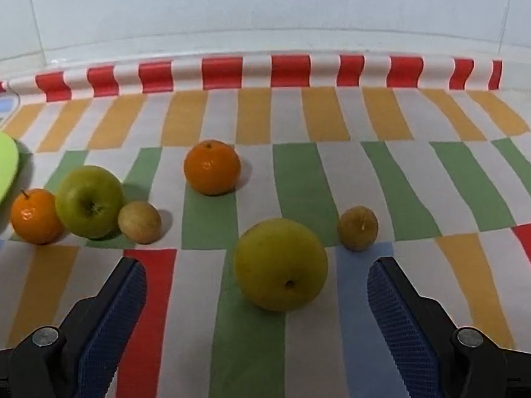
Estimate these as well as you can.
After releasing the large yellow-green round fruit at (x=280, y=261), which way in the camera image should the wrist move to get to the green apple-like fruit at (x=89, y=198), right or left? left
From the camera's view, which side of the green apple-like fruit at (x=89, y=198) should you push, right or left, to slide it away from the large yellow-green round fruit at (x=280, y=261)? right
